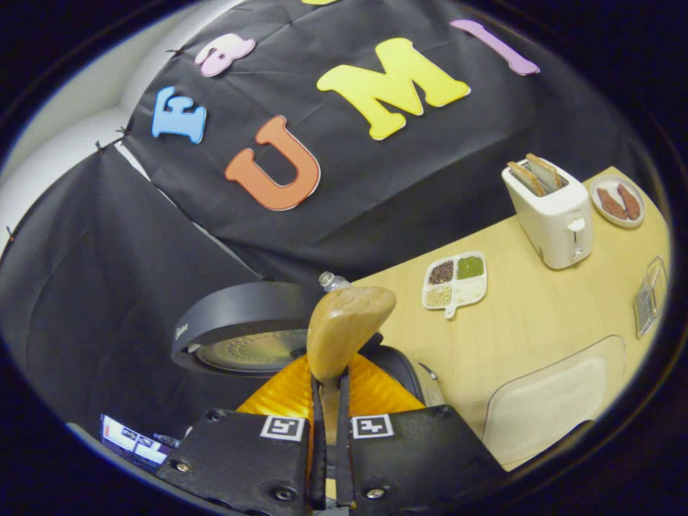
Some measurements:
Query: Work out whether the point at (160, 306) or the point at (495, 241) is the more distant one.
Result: the point at (160, 306)
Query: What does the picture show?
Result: A gripper holds a wooden-looking handle near a dark round pan, beside a wooden table with a toaster and food, with colourful letters on a black cloth behind.
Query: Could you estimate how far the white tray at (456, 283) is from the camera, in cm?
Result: 49.5 cm
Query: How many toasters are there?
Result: Just one.
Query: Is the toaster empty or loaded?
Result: The toaster is loaded, with bread sticking out of the top.
